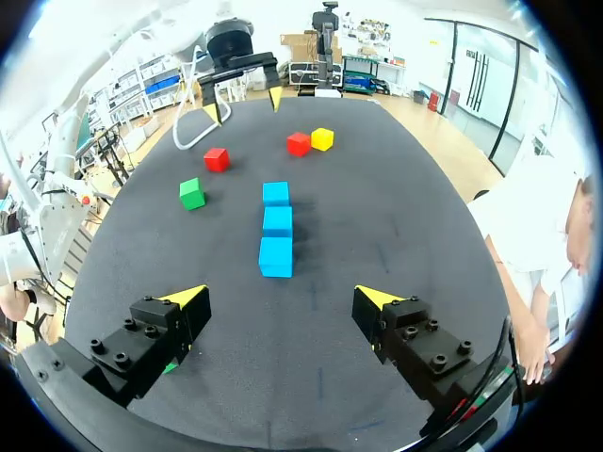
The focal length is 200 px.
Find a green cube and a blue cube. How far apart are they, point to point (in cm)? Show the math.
Green cube: at (191, 188), depth ≈ 24.9 cm
Blue cube: at (275, 263), depth ≈ 17.5 cm
Gap in the image plane ≈ 14.6 cm
Depth gap = 24.9 − 17.5 = 7.4 cm
Straight-line distance = √(gap in the image plane² + depth gap²) = √(14.6² + 7.4²) = 16.4 cm
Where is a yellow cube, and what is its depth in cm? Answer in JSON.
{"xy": [323, 137], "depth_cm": 32.6}
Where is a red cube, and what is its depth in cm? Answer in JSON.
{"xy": [217, 159], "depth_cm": 29.7}
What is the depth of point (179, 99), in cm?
328.2
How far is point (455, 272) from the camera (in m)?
0.178
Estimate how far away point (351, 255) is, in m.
0.208
